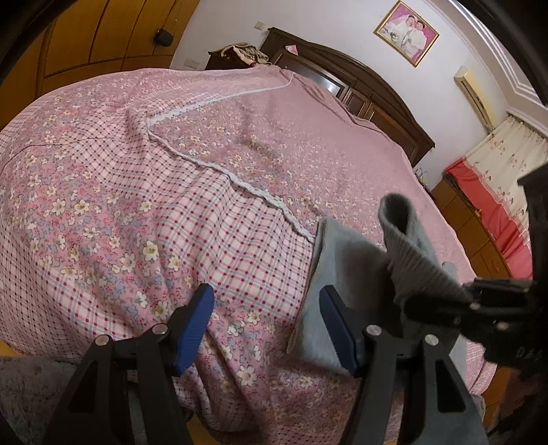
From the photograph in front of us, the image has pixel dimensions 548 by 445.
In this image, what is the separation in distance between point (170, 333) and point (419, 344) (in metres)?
0.10

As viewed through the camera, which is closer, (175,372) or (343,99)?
(175,372)

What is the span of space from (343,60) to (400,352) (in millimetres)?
2513

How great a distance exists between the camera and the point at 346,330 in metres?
0.08

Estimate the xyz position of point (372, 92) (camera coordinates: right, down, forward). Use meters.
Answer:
(1.203, -1.541, 1.735)

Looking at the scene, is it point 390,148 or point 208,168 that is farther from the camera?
point 390,148

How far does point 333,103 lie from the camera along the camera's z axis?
141.8 cm

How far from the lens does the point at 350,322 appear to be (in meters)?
0.08

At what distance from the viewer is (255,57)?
1395 mm

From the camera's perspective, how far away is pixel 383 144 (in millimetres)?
1584

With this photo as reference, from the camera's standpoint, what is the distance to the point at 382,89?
168.1 cm

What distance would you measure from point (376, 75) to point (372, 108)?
1.382 feet

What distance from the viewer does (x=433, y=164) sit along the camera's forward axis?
2145 millimetres

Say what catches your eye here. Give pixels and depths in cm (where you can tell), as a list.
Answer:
- pants [343,260]
- dark wooden headboard [360,86]: 171.7 cm
- bedspread [171,171]

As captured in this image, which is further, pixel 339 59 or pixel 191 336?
pixel 339 59

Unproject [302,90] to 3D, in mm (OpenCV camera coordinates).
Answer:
(295, -1086, 1337)

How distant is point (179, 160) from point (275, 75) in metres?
1.55

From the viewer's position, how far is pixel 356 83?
1.71 m
